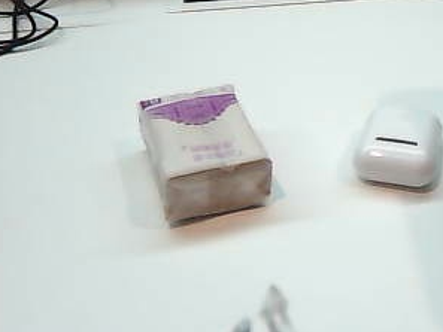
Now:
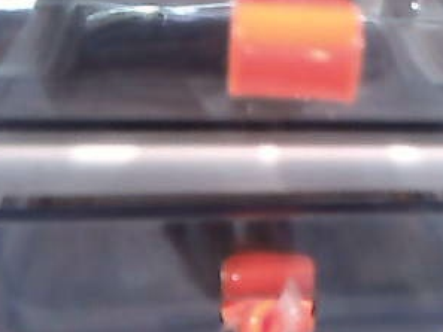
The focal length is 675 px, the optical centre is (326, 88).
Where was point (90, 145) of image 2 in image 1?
out of view
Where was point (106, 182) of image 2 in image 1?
out of view
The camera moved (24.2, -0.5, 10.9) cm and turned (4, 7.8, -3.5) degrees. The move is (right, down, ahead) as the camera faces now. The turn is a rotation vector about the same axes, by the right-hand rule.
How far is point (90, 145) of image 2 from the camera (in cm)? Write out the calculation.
Same point in image 1: out of view, so can't triangulate
Depth by eye ≈ 10.3 cm
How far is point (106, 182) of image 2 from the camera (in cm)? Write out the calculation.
Same point in image 1: out of view, so can't triangulate
Depth by eye ≈ 10.4 cm
